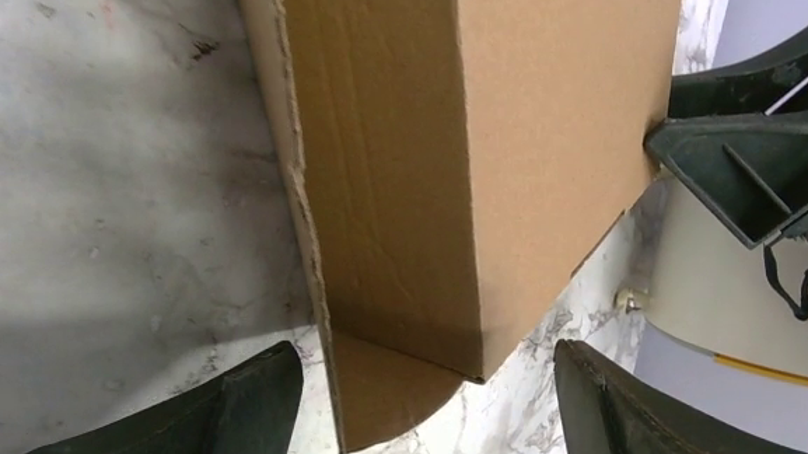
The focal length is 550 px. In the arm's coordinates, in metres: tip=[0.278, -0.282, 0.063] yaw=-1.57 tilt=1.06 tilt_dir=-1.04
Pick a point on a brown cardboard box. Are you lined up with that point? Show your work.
Brown cardboard box: pixel (474, 86)
Going straight down, the gripper lands at: (362, 329)
Error right in the picture ≈ -0.001 m
Error up in the picture ≈ 0.069 m
Picture right, in the arm's axes = (cos(yaw), sin(yaw)) = (cos(-1.57), sin(-1.57)) = (0.001, -1.000)
Picture up, in the arm's axes = (-sin(yaw), cos(yaw)) = (1.000, 0.001)
Move = error right × picture right + error up × picture up = -0.001 × (0.001, -1.000) + 0.069 × (1.000, 0.001) = (0.069, 0.001) m
Goal = tip + move = (0.278, -0.282) + (0.069, 0.001) = (0.347, -0.281) m
Length of the move = √(0.069² + 0.001²) = 0.069 m
Lined up (within 0.02 m)? 0.069 ≥ 0.02, so no
